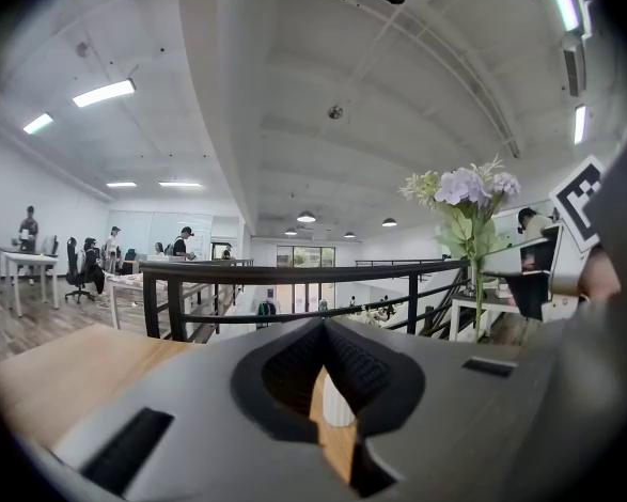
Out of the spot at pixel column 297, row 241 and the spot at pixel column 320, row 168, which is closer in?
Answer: the spot at pixel column 320, row 168
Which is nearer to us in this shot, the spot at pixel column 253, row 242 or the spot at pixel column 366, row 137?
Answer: the spot at pixel column 366, row 137
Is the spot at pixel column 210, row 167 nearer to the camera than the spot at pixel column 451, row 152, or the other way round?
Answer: the spot at pixel column 451, row 152
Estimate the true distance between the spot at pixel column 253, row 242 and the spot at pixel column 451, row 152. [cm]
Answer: around 649 cm
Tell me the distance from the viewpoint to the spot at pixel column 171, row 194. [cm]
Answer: around 398 cm
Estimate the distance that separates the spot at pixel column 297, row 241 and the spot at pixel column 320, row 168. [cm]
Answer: around 290 cm
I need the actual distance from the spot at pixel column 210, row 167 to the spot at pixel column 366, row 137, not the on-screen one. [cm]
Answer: around 418 cm
